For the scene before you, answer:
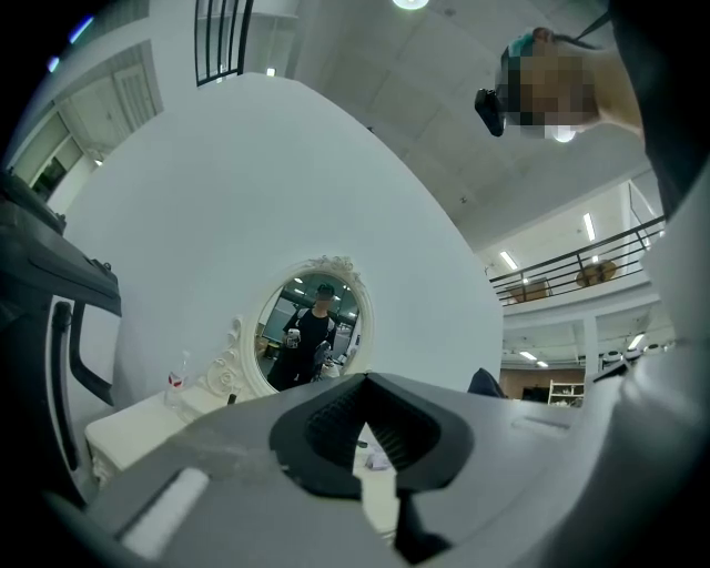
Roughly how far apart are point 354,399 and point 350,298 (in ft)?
2.319

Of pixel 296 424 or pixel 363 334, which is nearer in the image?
pixel 296 424

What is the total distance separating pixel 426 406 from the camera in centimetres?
6.3

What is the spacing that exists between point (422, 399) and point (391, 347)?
777mm

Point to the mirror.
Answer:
(310, 333)

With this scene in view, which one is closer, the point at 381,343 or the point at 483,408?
the point at 483,408

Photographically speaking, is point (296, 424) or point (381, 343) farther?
point (381, 343)

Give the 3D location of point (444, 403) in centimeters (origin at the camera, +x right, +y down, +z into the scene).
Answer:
(3.8, 5.3, 6.3)

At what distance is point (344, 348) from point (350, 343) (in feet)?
0.116

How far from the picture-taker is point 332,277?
782 mm

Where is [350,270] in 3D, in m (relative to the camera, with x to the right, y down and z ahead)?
(-0.046, -0.081, 0.773)

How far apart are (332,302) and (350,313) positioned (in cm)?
9.8

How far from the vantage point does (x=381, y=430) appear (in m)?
0.084

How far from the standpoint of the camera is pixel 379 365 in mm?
743

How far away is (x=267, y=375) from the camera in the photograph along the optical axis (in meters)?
0.550

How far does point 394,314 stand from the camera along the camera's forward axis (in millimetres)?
851

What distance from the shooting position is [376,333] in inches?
30.53

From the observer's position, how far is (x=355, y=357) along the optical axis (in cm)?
71.3
